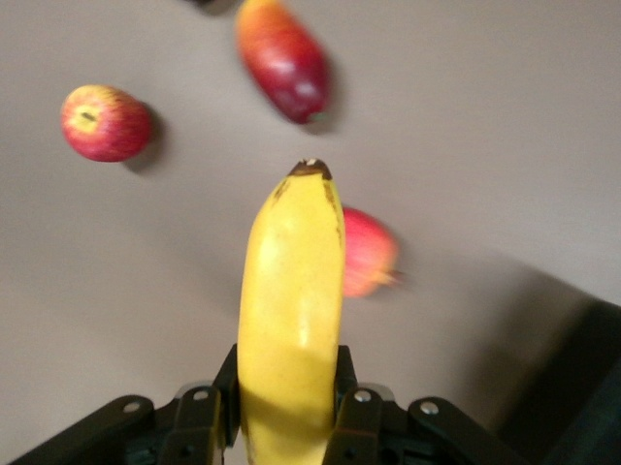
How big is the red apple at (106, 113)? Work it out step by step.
Actual size ≈ 7.0 cm
Endpoints: (106, 85), (106, 161)
Apparent size = 161 − 85 = 76 px
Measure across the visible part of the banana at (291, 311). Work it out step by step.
Actual size ≈ 3.4 cm
Endpoints: (240, 308), (339, 315)
Apparent size = √((339 − 240)² + (315 − 308)²) = 99 px
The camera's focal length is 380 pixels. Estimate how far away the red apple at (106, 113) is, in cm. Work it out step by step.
Depth = focal length × actual size / apparent size = 380 × 7.0 / 76 = 35.0 cm
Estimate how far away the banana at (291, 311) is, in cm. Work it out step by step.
Depth = focal length × actual size / apparent size = 380 × 3.4 / 99 = 13.1 cm
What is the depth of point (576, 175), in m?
0.32
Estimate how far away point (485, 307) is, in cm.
35.0
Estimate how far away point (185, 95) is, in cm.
38.9
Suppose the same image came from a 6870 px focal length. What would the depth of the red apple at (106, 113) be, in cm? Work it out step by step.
Depth = focal length × actual size / apparent size = 6870 × 7.0 / 76 = 632.8 cm
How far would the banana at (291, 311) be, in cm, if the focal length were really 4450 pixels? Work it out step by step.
Depth = focal length × actual size / apparent size = 4450 × 3.4 / 99 = 152.8 cm
